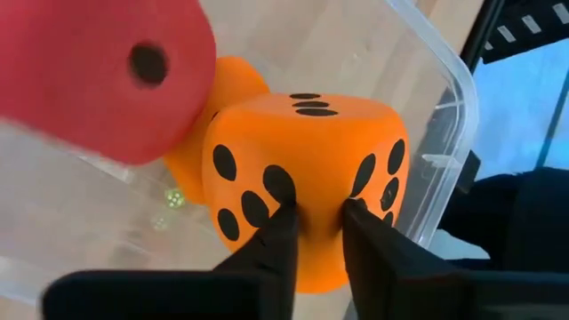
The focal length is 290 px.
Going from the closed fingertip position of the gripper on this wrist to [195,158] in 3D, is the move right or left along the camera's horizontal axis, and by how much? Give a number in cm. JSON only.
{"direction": "left", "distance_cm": 5.6}

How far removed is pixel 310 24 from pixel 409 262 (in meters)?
0.282

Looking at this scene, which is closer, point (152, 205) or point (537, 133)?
point (152, 205)

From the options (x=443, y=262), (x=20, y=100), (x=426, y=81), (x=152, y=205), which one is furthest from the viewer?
(x=426, y=81)

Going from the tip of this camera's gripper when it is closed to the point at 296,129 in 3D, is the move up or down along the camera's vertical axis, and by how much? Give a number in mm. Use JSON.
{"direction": "up", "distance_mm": 31}

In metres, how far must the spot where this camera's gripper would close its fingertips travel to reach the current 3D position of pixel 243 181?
0.030

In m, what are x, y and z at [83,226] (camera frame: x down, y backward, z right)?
(0.048, -0.217, -0.156)

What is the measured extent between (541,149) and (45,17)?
8.769 feet

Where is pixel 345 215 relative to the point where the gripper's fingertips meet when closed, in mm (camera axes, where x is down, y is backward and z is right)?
(-2, 16, 9)

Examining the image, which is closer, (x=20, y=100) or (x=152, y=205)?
(x=20, y=100)

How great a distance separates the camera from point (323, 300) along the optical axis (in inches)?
12.19

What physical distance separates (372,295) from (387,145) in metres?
0.061

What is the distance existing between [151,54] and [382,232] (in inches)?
3.75

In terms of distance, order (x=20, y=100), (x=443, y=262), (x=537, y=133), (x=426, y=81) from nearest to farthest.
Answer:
(x=443, y=262)
(x=20, y=100)
(x=426, y=81)
(x=537, y=133)

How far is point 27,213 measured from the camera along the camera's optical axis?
203 millimetres

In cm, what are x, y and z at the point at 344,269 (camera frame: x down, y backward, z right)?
(4.0, -10.7, 2.1)

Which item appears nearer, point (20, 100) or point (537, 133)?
point (20, 100)

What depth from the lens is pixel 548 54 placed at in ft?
6.603

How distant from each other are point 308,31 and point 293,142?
0.232 metres

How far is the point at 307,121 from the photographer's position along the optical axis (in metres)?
0.102

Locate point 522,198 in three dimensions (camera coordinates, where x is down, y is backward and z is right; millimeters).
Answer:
(69, -543, 449)

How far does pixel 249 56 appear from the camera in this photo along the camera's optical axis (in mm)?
266

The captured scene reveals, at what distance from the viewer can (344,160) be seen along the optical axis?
0.313 ft

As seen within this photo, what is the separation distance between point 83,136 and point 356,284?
100mm

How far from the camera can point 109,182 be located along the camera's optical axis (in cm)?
22.3

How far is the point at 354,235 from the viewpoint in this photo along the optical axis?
0.084 meters

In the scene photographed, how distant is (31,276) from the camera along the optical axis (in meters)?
0.205
